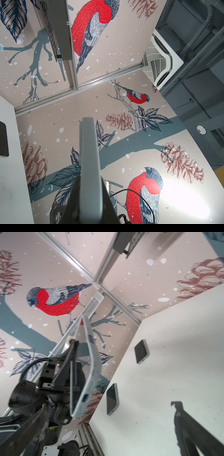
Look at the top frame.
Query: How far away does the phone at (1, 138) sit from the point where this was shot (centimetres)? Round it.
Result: Roughly 45 cm.
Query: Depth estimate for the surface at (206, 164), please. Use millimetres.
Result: Roughly 803 mm.
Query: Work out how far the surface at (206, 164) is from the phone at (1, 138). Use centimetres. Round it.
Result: Roughly 103 cm.
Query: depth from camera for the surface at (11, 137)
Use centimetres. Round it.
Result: Roughly 55 cm.
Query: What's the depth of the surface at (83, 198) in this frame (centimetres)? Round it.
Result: Roughly 6 cm.
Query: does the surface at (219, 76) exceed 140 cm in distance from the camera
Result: Yes.
